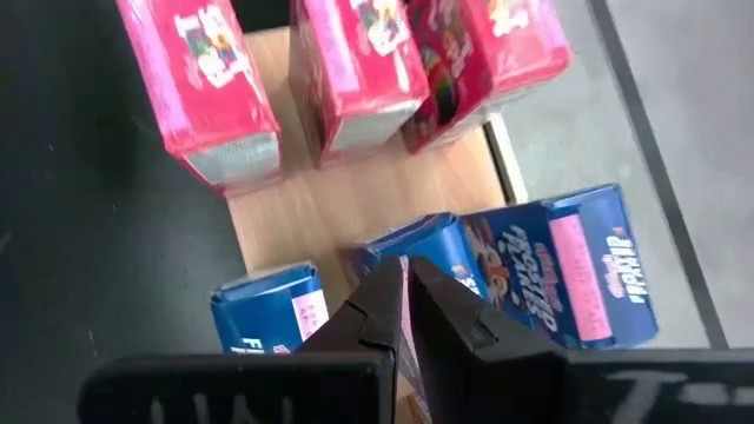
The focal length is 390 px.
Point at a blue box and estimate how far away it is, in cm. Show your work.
Location: (268, 305)
Opposite edges: (217, 327), (324, 299)
Size in pixels = sqrt((324 - 217)**2 + (327 - 299)**2) = 111 px
True size ~ 3.9 cm
Distance = focal length * true size / size in pixels = 390 * 3.9 / 111 = 13.7 cm
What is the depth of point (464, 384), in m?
0.06
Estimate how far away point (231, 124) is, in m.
0.14
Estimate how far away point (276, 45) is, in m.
0.27
